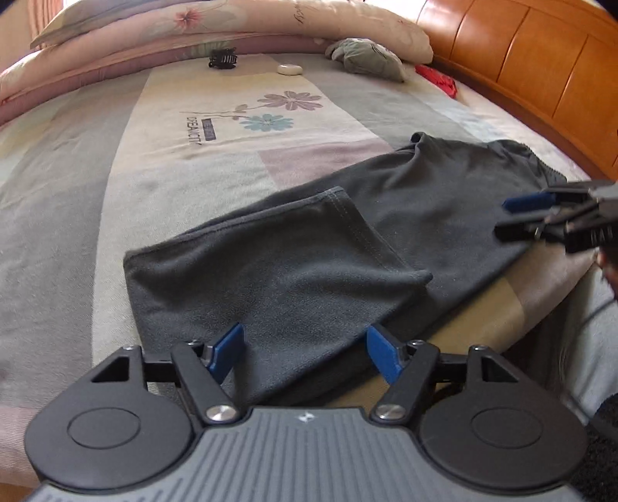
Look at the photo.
closer one (the spot at pixel <257, 164>, the spot at pixel <423, 314>): the spot at pixel <423, 314>
measured depth of the spot at pixel <367, 311>: 0.177 m
larger camera distance the spot at pixel <201, 170> or the spot at pixel <228, 105>: the spot at pixel <228, 105>
distance between the spot at pixel <423, 314> and the spot at pixel <228, 105>: 0.419 m
the spot at pixel <248, 84> depth value: 0.486 m
the spot at pixel <333, 372> depth value: 0.153 m
est. distance the spot at pixel <257, 164> to the spot at pixel <333, 372>: 0.227 m
